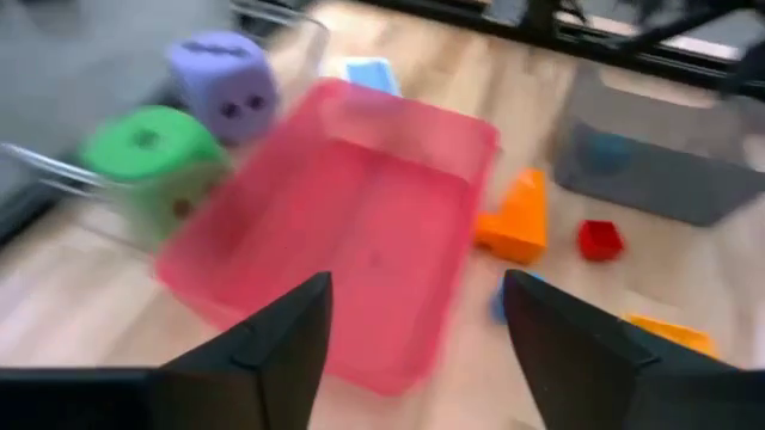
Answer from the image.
Q: In a left-right mirrored copy of the photo, which side of the purple die at [219, 63] is the orange brick at [510, 231] on, left or right?
A: left
Q: A robot computes the horizontal offset from the orange brick at [510, 231] to the purple die at [219, 63] in image pixels, with x increasing rightward. Is that offset negative or positive?
A: negative
